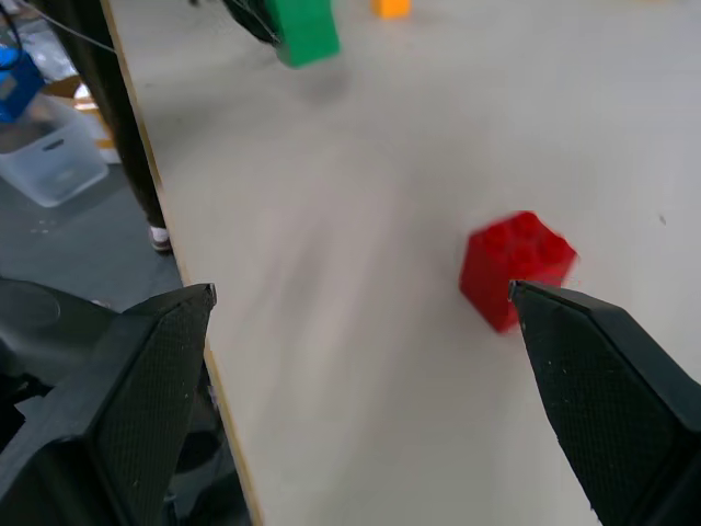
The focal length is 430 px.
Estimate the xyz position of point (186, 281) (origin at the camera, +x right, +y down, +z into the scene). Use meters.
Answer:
(-0.083, 0.011, 0.230)

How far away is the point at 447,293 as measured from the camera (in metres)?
0.215

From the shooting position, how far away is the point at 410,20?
44.4cm

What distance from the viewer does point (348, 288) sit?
8.71 inches

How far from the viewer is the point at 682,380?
6.2 centimetres

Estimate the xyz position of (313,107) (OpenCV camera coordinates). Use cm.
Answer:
(-2.3, -11.9, 33.8)

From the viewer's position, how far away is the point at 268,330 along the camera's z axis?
208 millimetres

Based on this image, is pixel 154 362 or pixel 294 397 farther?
pixel 294 397

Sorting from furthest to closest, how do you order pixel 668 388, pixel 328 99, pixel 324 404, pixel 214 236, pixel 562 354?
1. pixel 328 99
2. pixel 214 236
3. pixel 324 404
4. pixel 562 354
5. pixel 668 388

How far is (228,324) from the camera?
0.211m

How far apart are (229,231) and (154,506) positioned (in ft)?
0.650

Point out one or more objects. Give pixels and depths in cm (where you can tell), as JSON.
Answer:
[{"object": "orange cube", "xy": [391, 8]}, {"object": "red cube", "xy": [510, 267], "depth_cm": 17.6}]

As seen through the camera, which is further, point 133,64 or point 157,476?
point 133,64

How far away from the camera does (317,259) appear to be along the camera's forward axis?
0.235m

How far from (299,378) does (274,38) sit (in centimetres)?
20.1

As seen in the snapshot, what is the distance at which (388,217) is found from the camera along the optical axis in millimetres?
253

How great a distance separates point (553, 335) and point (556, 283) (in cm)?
11.1

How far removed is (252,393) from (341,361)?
4.1cm
